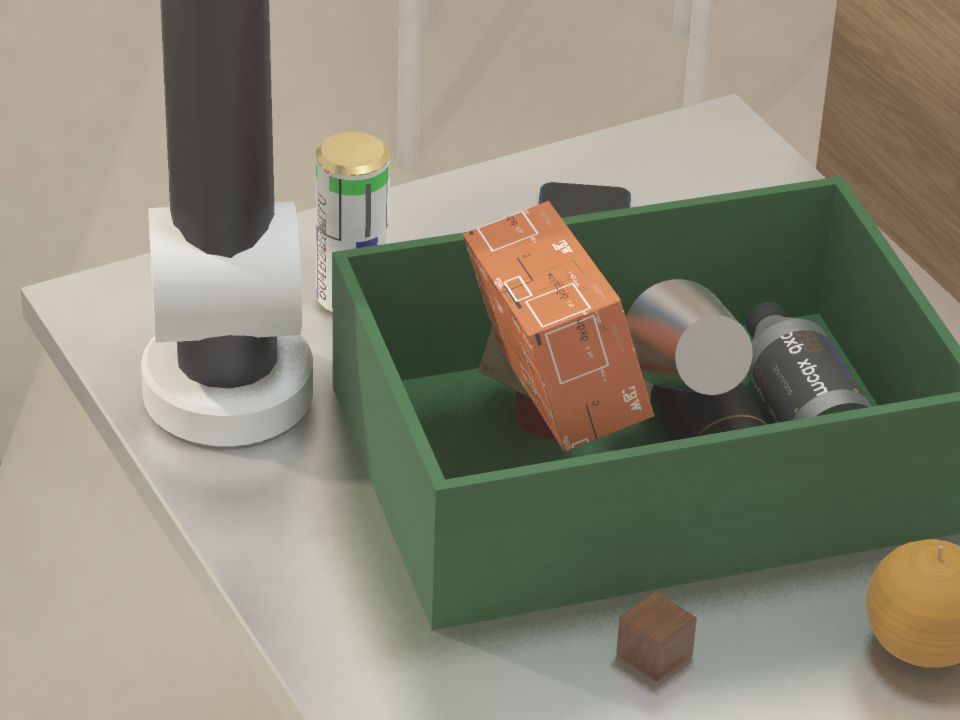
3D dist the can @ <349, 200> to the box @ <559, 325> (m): 0.31
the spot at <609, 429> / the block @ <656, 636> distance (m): 0.14
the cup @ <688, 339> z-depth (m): 1.86
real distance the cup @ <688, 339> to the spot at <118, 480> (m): 1.59
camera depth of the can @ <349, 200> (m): 2.04
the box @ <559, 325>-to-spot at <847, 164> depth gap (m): 0.65
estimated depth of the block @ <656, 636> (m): 1.80
